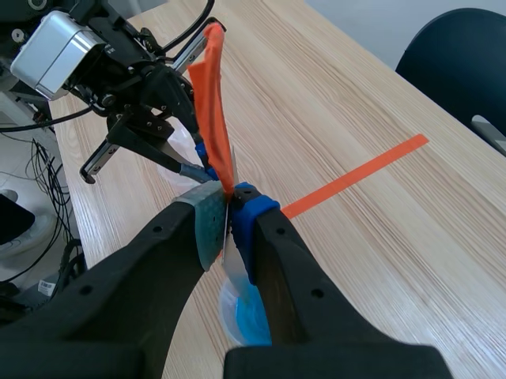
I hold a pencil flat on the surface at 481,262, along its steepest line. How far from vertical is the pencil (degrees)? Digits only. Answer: 90
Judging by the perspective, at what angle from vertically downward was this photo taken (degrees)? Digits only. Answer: 31
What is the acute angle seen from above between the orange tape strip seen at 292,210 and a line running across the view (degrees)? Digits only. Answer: 27
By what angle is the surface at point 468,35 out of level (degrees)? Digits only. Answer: 59
